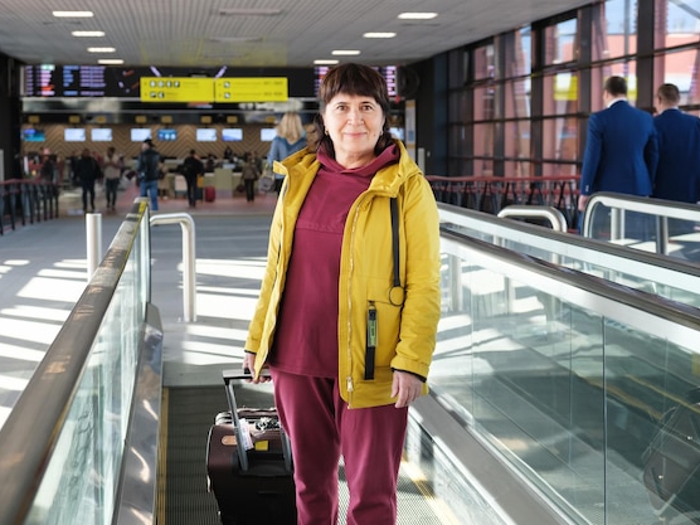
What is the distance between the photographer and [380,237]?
308cm

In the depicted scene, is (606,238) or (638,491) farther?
(606,238)

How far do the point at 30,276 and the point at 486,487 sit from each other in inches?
356

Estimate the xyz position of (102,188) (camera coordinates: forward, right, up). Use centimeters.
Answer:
(3916, -857, 257)

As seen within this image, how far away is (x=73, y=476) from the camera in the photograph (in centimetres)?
221

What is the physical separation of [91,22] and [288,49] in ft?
19.9

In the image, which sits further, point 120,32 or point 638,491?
point 120,32

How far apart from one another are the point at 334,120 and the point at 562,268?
0.96 m

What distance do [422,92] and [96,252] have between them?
20.4 metres

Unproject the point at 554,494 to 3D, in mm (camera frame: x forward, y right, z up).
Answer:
(3946, 711, -805)

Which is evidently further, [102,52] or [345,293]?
[102,52]

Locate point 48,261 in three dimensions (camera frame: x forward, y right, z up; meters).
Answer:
(14.08, -3.76, 0.02)

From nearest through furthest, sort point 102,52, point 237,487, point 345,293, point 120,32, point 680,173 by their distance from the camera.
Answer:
1. point 345,293
2. point 237,487
3. point 680,173
4. point 120,32
5. point 102,52

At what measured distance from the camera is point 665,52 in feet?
50.5

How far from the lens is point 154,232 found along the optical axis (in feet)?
63.9

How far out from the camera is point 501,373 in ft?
15.4

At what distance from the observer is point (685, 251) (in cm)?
846

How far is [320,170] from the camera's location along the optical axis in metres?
3.27

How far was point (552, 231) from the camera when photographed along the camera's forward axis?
525 cm

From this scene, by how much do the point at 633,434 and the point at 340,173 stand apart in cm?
108

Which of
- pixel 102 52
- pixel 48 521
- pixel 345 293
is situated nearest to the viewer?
pixel 48 521

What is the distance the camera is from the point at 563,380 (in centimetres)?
375

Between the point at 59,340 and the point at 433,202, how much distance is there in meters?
1.23
